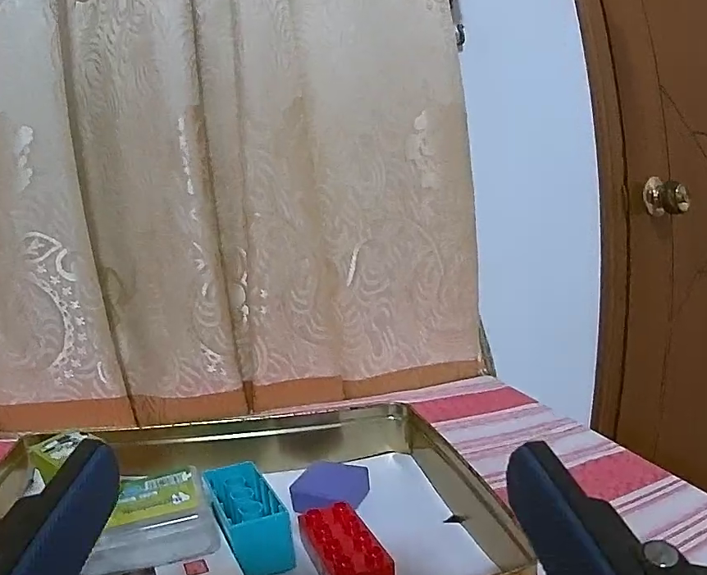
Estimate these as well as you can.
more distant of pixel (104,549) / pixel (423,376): pixel (423,376)
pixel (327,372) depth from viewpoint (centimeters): 49
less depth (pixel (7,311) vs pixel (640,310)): pixel (7,311)
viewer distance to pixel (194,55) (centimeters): 40
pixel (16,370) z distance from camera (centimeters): 40
